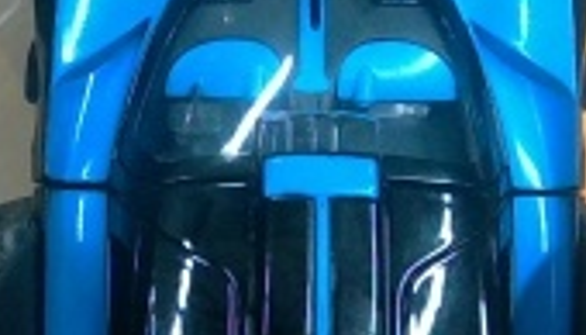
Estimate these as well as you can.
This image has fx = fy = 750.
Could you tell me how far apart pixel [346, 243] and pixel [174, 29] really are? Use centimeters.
roughly 3.2 cm
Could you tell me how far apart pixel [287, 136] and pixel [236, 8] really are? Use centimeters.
roughly 1.6 cm
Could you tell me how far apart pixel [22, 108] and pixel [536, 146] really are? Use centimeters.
roughly 16.3 cm
